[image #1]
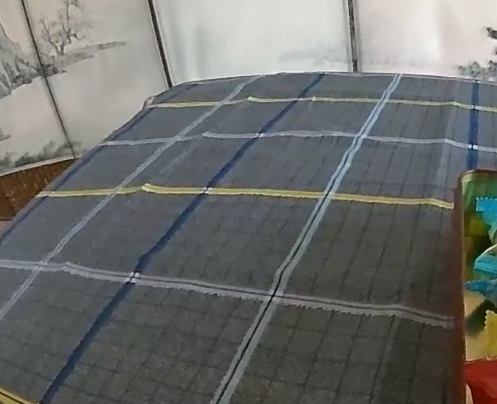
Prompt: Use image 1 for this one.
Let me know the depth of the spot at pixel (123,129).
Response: Approx. 58.8 cm.

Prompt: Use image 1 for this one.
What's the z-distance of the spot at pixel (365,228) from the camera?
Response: Approx. 28.4 cm.

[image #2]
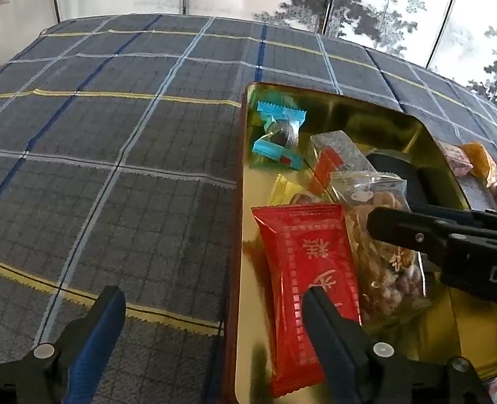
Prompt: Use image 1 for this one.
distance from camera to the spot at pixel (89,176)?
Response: Approx. 47.3 cm.

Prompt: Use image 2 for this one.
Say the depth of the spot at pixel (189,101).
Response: Approx. 29.2 cm.

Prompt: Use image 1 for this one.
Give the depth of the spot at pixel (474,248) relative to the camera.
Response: Approx. 23.4 cm.

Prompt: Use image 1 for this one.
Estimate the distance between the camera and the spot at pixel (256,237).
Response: Approx. 30.1 cm.

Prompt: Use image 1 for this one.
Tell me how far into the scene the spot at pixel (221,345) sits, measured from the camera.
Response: Approx. 22.4 cm.

